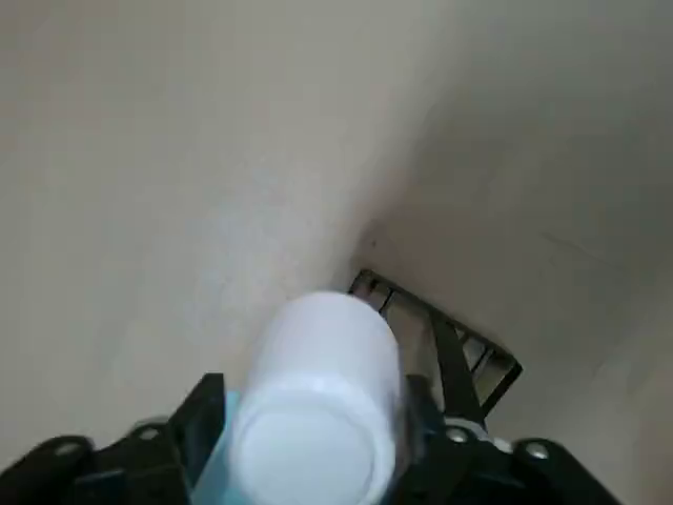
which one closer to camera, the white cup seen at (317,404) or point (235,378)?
the white cup seen at (317,404)
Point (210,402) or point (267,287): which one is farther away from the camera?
point (267,287)
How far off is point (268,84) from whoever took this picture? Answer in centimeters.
28.4 centimeters
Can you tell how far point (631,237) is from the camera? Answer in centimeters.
27.0 centimeters
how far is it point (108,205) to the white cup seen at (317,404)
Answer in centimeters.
27.2 centimeters
